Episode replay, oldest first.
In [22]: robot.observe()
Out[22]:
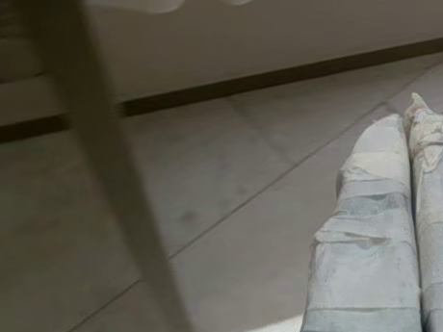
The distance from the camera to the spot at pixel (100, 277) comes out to 848mm.
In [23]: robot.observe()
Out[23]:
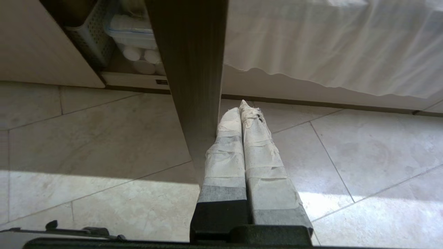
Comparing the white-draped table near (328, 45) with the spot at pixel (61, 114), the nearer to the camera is the white-draped table near (328, 45).
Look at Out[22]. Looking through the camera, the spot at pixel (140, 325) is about 813mm away.
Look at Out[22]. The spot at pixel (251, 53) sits 888mm from the camera.
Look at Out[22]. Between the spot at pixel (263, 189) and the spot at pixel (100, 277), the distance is 245mm.
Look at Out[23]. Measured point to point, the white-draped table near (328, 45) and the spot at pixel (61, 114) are 989mm apart.
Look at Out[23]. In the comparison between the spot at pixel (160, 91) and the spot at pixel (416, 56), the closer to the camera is the spot at pixel (416, 56).
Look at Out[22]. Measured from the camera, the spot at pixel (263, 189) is 895mm away.
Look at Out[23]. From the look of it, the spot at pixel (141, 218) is 732mm from the camera.
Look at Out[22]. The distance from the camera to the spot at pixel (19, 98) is 875mm.
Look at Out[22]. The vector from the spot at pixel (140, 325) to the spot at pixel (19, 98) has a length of 334mm.
